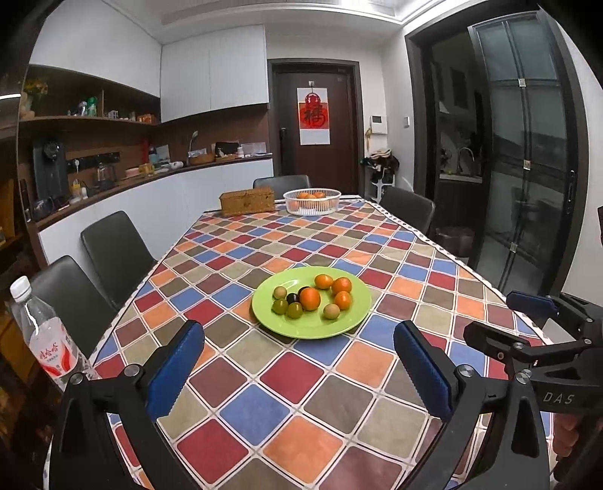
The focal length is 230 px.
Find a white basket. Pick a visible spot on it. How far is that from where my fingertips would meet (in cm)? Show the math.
Where the fingertips would meet: at (298, 316), depth ≈ 13.1 cm
White basket: at (312, 202), depth ≈ 91.8 cm
Ahead = object depth - fingertip depth = 91.8 - 13.1 = 78.7 cm
Right of the fingertips ≈ 5.4 cm
Down from the fingertips ≈ -25.2 cm
Distance = √(ahead² + right² + down²) = √(78.7² + 5.4² + (-25.2)²) = 82.8 cm
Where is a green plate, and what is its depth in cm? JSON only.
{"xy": [354, 317], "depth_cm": 36.8}
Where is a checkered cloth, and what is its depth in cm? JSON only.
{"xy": [302, 407], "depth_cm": 24.3}
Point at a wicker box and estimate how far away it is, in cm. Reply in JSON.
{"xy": [247, 202], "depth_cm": 103.1}
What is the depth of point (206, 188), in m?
1.932
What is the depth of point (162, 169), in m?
1.858
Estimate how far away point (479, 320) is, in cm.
33.3
